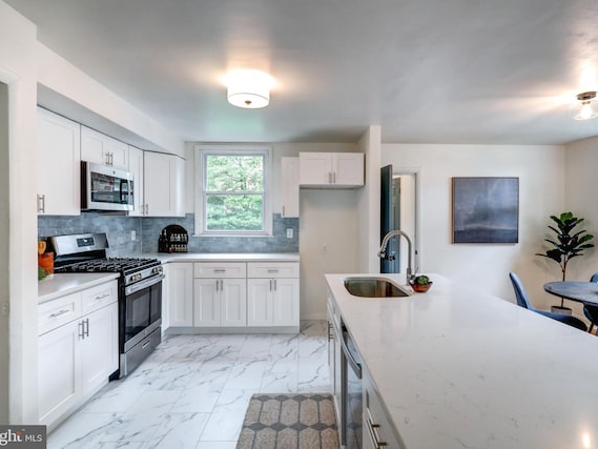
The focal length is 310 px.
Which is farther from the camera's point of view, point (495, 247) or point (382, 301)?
point (495, 247)

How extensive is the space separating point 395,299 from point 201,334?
2.77 m

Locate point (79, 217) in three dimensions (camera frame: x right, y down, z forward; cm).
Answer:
(-218, -7, 316)

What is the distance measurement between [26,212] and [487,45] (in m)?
2.76

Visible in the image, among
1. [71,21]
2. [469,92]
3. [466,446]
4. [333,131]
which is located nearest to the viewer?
[466,446]

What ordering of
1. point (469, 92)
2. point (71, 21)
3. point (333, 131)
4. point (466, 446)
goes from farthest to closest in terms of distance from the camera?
point (333, 131) > point (469, 92) > point (71, 21) > point (466, 446)

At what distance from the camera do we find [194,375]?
110 inches

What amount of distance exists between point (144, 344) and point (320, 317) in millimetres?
2139

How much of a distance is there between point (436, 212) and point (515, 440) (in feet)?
13.0

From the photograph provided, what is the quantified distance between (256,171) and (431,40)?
9.42ft

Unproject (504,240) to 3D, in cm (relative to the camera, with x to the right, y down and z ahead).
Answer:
(286, 22, 420)

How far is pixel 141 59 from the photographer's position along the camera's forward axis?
2.08 meters

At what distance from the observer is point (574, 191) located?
4.07 m

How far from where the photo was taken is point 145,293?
3055 millimetres

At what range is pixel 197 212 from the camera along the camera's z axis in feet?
13.9

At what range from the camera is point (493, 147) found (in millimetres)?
4254

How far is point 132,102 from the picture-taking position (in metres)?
2.87

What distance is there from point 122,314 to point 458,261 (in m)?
4.06

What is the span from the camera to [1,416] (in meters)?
1.61

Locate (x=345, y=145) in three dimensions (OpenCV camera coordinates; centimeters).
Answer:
(64, -109, 426)

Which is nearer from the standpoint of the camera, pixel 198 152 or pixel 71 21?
pixel 71 21

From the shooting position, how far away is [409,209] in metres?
4.76

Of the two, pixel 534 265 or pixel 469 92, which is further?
pixel 534 265
